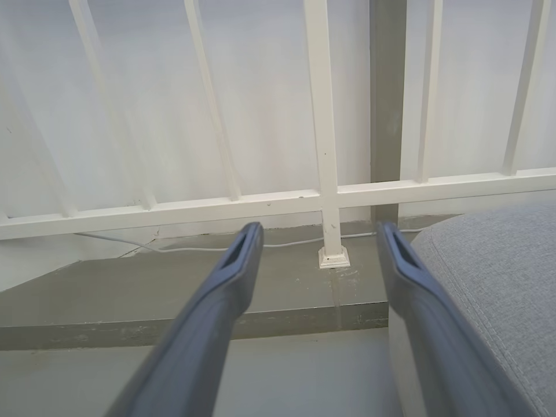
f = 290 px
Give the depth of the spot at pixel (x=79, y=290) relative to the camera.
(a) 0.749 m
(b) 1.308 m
a
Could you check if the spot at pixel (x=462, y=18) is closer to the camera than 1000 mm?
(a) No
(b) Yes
b
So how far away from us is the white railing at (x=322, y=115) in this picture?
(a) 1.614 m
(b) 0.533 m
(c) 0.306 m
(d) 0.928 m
b
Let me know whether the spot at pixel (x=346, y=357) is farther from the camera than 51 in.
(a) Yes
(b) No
b
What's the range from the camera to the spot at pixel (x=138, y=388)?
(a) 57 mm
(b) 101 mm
a
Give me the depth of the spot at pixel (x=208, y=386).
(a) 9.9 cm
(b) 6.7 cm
b
